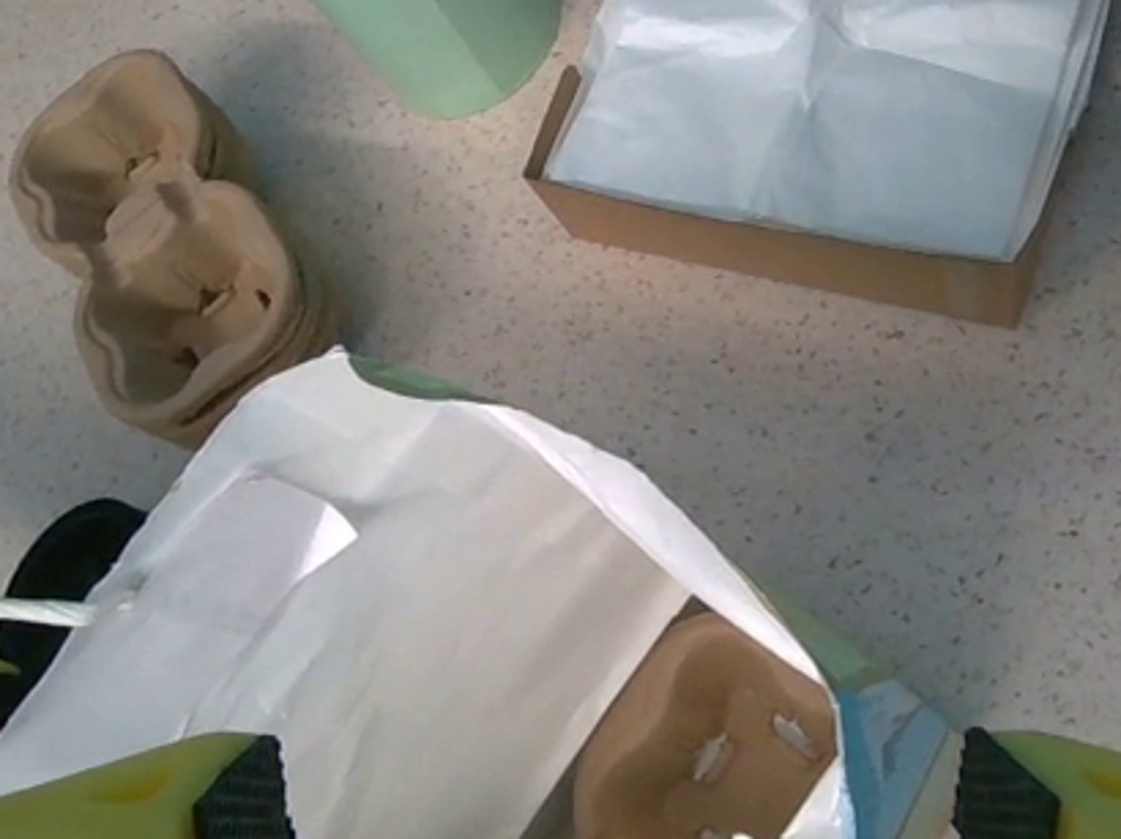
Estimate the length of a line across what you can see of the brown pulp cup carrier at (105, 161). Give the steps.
True span: about 11.3 cm
Opposite edges: (16, 213), (210, 101)
Apparent span = sqrt((210 - 16)^2 + (213 - 101)^2) = 224 px
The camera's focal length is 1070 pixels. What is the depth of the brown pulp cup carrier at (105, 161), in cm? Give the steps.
Distance from the camera = focal length * true span / apparent span = 1070 * 11.3 / 224 = 54.0 cm
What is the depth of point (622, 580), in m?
0.35
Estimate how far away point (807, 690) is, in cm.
37.8
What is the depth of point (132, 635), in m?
0.21
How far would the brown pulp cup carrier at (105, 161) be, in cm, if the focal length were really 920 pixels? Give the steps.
Distance from the camera = focal length * true span / apparent span = 920 * 11.3 / 224 = 46.4 cm
